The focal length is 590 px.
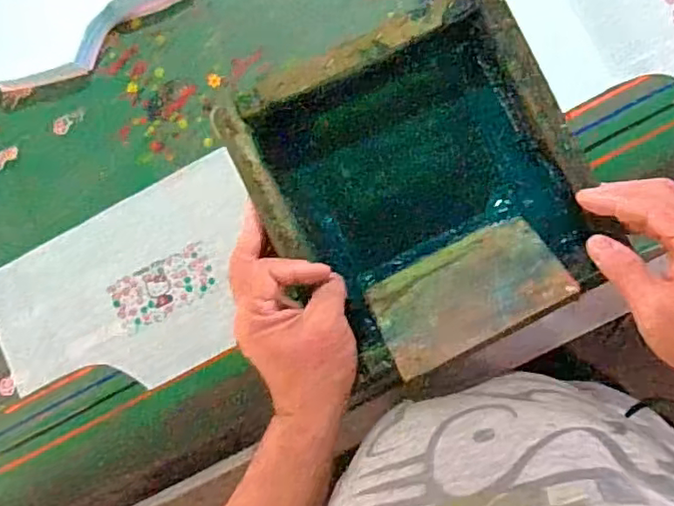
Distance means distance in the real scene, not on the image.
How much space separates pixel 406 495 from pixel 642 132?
0.356 metres

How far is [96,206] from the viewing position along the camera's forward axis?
1.876 feet

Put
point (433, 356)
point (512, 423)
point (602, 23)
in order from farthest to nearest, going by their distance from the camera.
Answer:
point (602, 23) > point (433, 356) > point (512, 423)

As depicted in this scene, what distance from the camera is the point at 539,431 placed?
36.6cm

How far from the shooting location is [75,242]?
0.577m

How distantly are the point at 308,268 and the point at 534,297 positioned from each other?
172mm

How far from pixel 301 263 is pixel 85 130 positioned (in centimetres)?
27.7

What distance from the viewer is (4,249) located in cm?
58.0

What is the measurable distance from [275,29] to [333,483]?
39.5 cm

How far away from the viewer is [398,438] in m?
0.414

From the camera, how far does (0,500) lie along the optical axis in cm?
60.1

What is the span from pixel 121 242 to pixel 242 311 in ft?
0.633

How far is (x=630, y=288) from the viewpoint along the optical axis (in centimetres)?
37.4

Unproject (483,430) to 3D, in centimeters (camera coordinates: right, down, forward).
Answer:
(9.4, 11.3, 38.1)

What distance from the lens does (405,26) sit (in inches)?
18.01

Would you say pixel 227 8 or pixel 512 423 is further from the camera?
pixel 227 8

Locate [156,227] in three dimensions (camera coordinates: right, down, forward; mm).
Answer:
(-169, -25, 560)

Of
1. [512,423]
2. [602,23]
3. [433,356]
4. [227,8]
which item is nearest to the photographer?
[512,423]

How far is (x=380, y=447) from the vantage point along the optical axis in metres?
0.419

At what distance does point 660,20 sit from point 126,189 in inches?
19.70

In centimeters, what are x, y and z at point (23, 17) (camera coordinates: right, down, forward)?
(-29.7, -22.3, 56.1)
